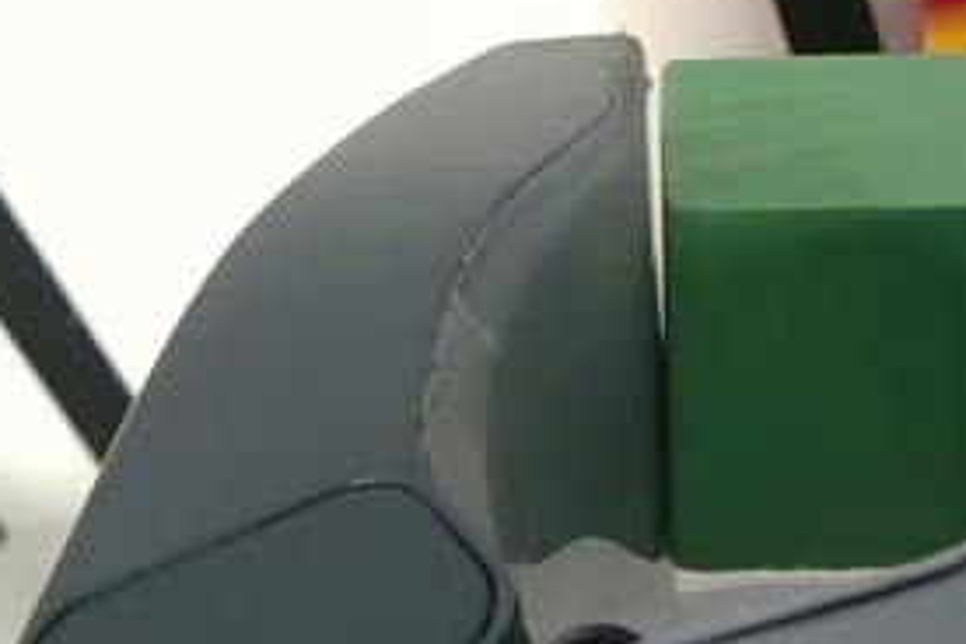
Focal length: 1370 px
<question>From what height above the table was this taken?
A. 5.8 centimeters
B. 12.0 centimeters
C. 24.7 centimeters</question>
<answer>C</answer>
